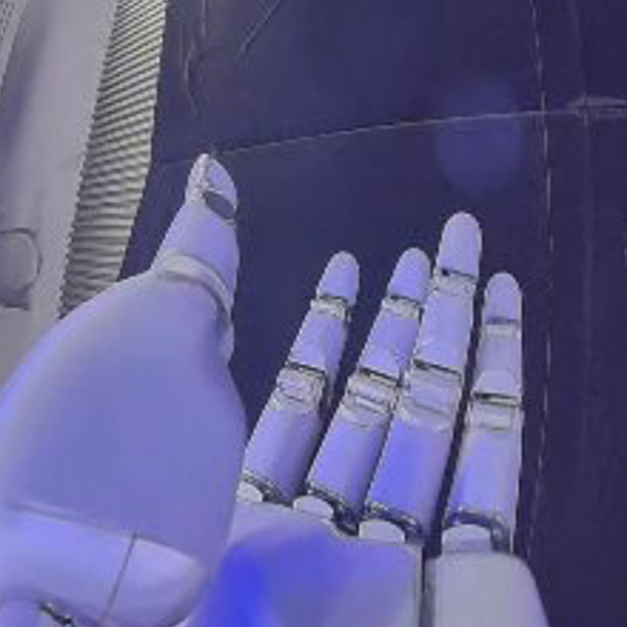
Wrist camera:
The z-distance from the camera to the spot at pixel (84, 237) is 132.2 centimetres.
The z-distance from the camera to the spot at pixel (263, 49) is 90.7 centimetres.
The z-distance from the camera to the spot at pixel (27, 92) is 154.8 centimetres.
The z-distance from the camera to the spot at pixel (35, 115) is 156.7 centimetres.
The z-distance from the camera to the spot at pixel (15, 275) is 153.6 centimetres.
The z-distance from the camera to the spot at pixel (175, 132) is 106.5 centimetres.
